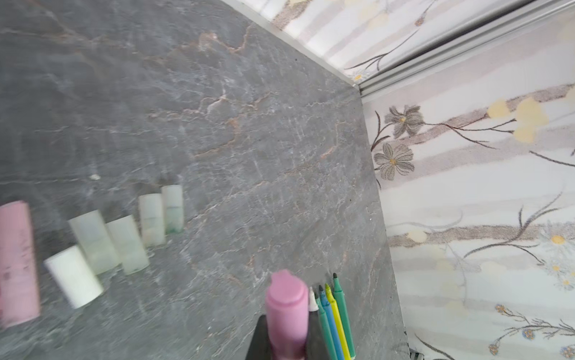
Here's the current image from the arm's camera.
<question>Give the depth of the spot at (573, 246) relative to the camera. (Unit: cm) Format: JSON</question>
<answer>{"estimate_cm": 48.4}</answer>
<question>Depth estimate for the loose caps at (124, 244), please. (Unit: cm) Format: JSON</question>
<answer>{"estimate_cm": 15.8}</answer>
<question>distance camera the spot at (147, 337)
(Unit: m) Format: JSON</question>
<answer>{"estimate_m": 0.169}</answer>
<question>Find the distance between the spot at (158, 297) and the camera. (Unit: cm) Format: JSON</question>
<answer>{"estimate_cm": 17.9}</answer>
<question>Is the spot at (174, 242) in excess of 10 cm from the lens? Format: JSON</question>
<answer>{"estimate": true}</answer>
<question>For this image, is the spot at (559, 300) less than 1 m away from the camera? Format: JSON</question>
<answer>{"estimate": true}</answer>
